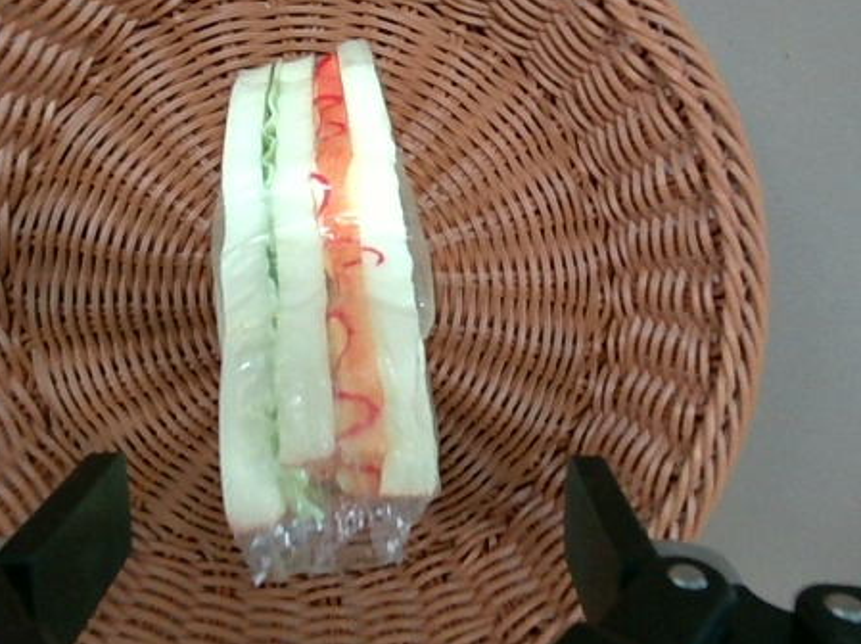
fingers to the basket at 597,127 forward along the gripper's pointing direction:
0.115 meters
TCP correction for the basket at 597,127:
right by 0.080 meters, then up by 0.071 meters
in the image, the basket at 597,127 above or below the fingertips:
above
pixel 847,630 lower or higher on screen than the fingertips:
lower
